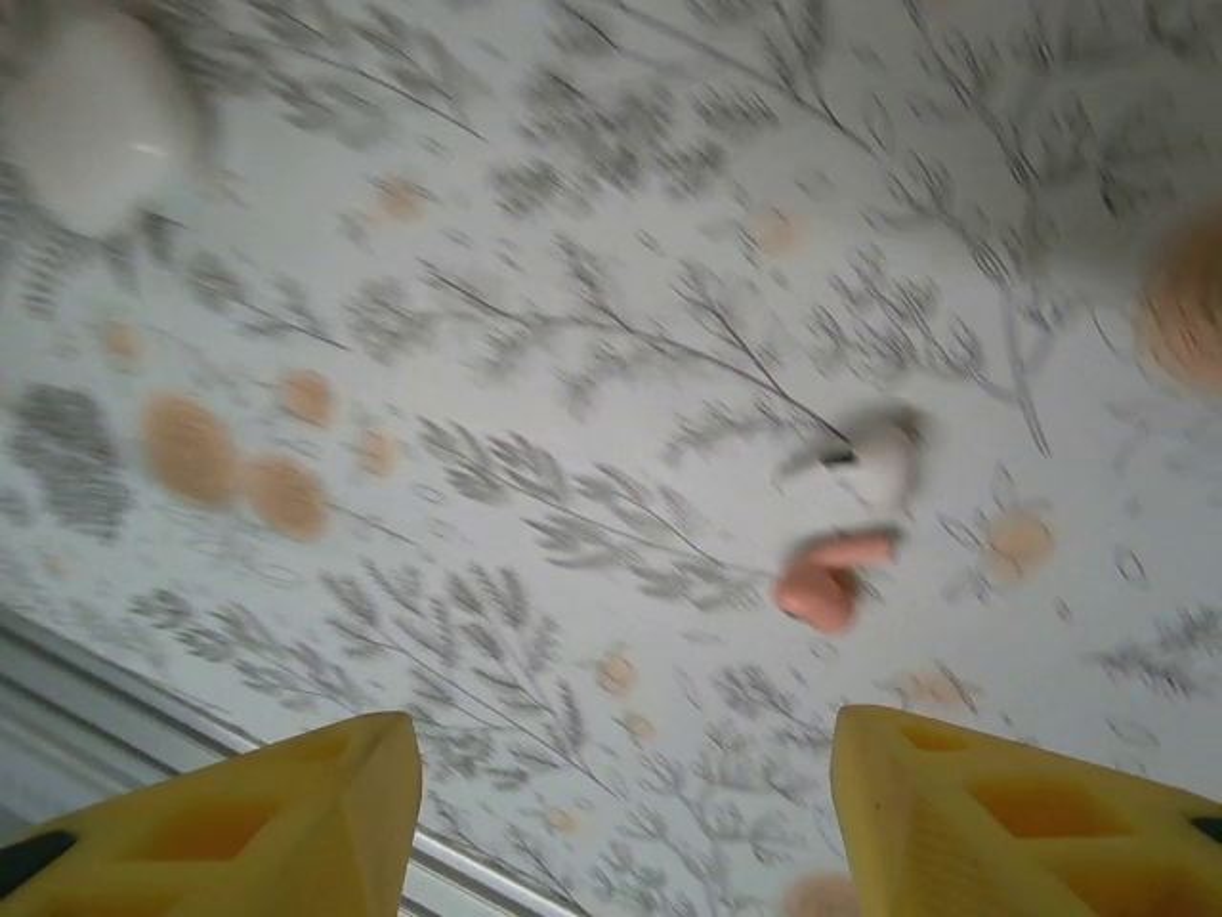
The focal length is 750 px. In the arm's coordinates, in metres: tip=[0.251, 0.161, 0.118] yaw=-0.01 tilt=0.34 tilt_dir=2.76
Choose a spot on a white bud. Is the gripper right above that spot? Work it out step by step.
White bud: at (863, 446)
Spot straight below the gripper: (752, 470)
Error right in the picture ≈ 0.027 m
Error up in the picture ≈ 0.009 m
Picture right, in the arm's axes = (cos(yaw), sin(yaw)) = (cos(-0.01), sin(-0.01)) = (1.000, -0.010)
Picture up, in the arm's axes = (-sin(yaw), cos(yaw)) = (0.010, 1.000)
Move = error right * picture right + error up * picture up = 0.027 * (1.000, -0.010) + 0.009 * (0.010, 1.000) = (0.027, 0.009) m
New position = tip + move = (0.251, 0.161) + (0.027, 0.009) = (0.278, 0.170) m
Length of the move = sqrt(0.027^2 + 0.009^2) = 0.028 m
Lined up (within 0.02 m)? 0.028 >= 0.02, so no
